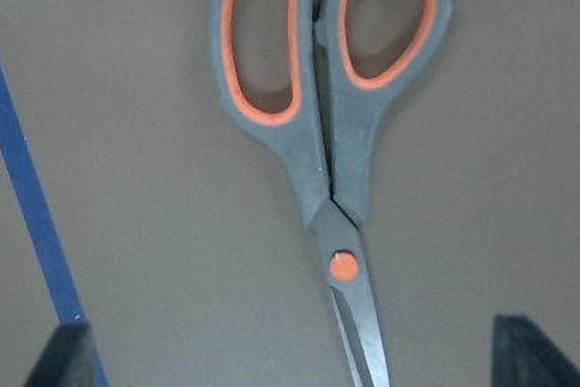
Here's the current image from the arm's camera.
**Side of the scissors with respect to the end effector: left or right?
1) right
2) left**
1

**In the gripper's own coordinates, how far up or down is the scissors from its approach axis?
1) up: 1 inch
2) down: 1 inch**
1

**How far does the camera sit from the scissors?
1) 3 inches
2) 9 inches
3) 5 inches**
2

